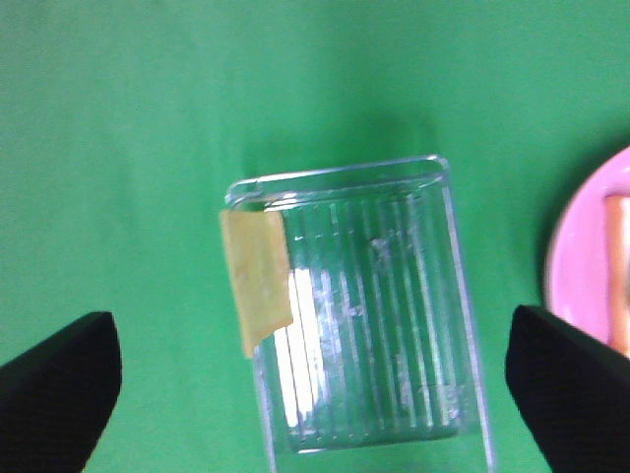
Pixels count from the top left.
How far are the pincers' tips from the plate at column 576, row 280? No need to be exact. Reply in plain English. roughly 270 millimeters
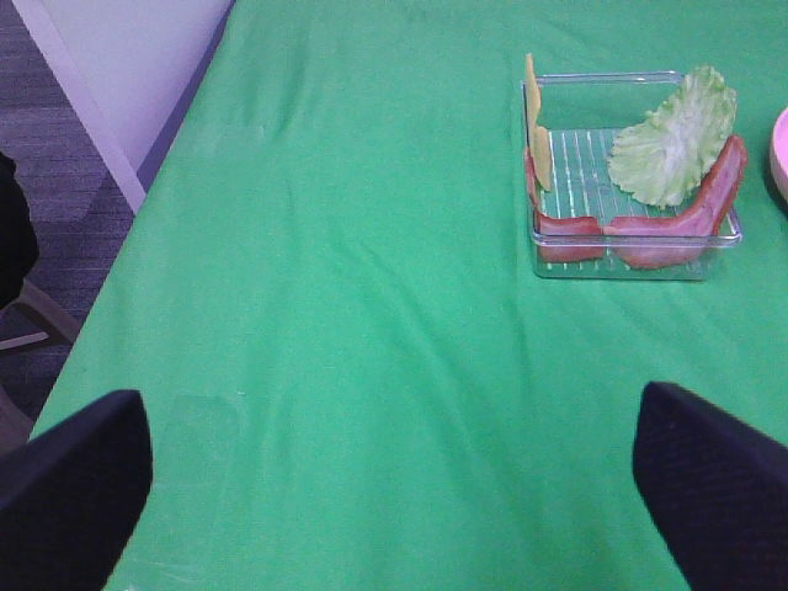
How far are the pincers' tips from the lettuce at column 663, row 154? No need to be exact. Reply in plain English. roughly 436 millimeters
